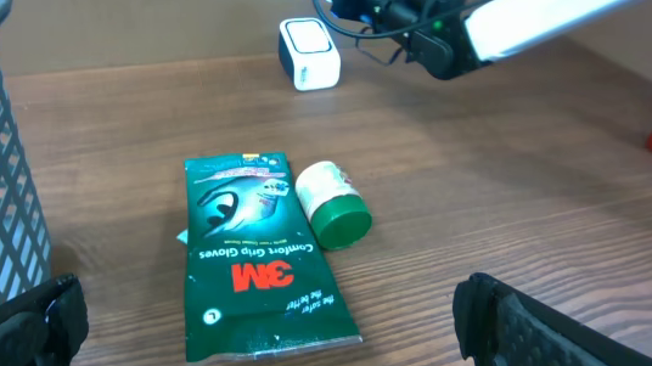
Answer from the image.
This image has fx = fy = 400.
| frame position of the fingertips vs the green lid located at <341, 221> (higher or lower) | lower |
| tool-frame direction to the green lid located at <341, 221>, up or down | down |
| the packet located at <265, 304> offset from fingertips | left: 1 cm / down: 19 cm / forward: 18 cm |
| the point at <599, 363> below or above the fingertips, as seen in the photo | below |
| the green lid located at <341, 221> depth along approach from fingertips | 28 cm |
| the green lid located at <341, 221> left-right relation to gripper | right |
